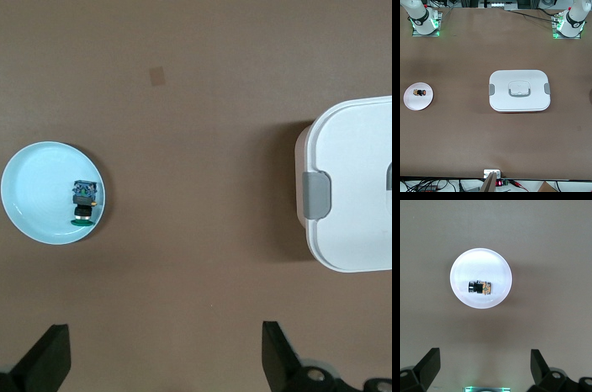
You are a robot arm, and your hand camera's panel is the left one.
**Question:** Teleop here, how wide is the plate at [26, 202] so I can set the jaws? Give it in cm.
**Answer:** About 18.8 centimeters

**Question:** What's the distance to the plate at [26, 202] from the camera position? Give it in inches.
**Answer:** About 23.3 inches

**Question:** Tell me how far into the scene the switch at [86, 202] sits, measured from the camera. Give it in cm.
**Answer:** About 56.4 centimeters

